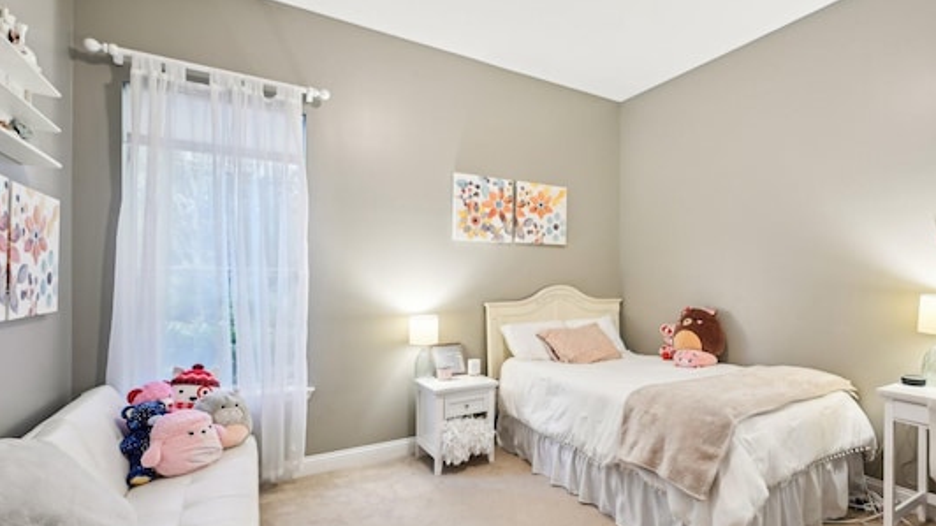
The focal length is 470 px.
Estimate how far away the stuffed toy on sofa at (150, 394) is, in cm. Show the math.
Edges: (127, 394), (172, 392)
Actual size ≈ 21.6 cm
Apparent size = sqrt((172 - 127)^2 + (394 - 392)^2) = 45 px
Distance = focal length * actual size / apparent size = 470 * 21.6 / 45 = 225.6 cm
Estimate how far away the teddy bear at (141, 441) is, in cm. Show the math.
Edges: (144, 402), (142, 484)
Actual size ≈ 35.4 cm
Apparent size = sqrt((144 - 142)^2 + (484 - 402)^2) = 82 px
Distance = focal length * actual size / apparent size = 470 * 35.4 / 82 = 202.9 cm
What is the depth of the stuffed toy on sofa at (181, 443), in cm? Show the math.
Edges: (143, 452), (223, 452)
Actual size ≈ 34.2 cm
Apparent size = 223 - 143 = 80 px
Distance = focal length * actual size / apparent size = 470 * 34.2 / 80 = 200.9 cm
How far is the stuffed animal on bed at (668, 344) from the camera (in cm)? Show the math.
Edges: (667, 323), (667, 360)
Actual size ≈ 28.7 cm
Apparent size = 360 - 323 = 37 px
Distance = focal length * actual size / apparent size = 470 * 28.7 / 37 = 364.6 cm
